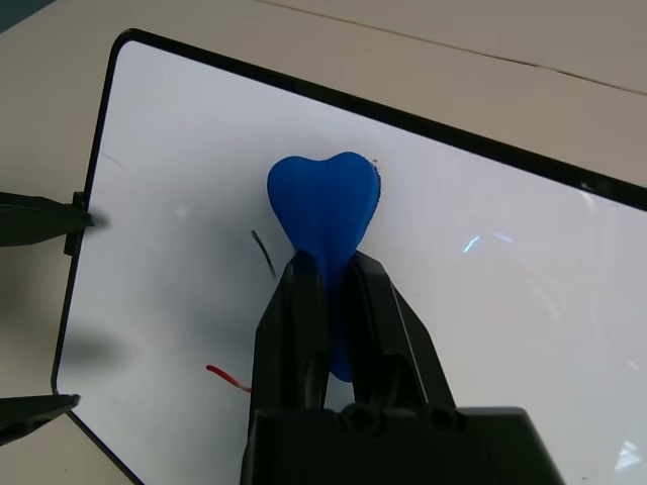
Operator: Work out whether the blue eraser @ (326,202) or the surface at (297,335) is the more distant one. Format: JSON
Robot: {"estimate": "blue eraser @ (326,202)"}
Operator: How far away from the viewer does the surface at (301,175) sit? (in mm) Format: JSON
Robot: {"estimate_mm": 123}
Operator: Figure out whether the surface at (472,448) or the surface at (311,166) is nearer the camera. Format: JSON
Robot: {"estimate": "surface at (472,448)"}
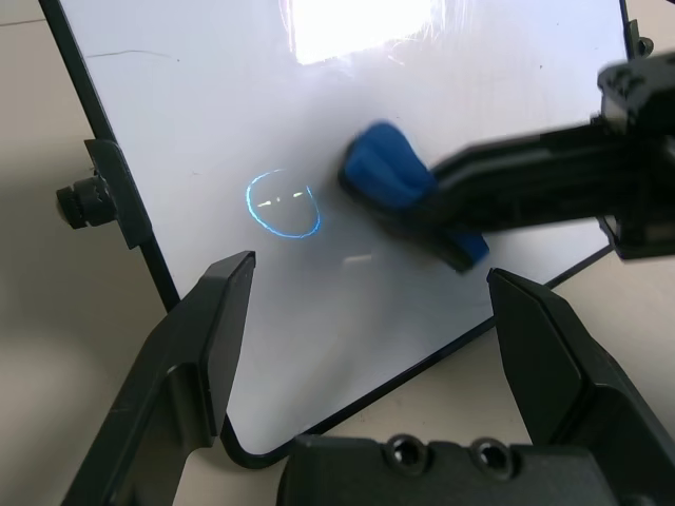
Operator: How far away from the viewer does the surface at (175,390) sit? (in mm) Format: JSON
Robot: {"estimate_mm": 78}
